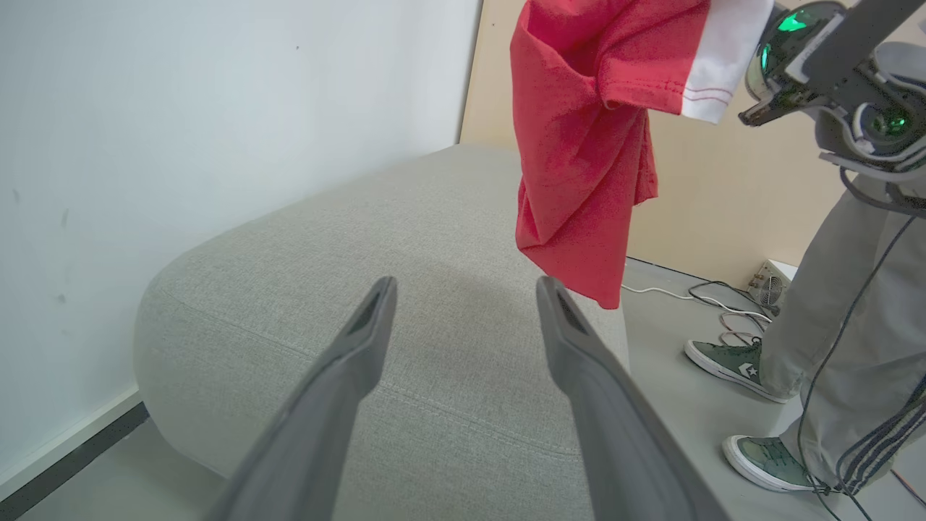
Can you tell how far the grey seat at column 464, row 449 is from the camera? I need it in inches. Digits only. 11.5
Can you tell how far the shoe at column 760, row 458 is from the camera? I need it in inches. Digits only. 25.7
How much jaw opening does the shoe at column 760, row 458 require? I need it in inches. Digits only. 3.7
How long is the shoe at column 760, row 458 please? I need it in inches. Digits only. 5.5
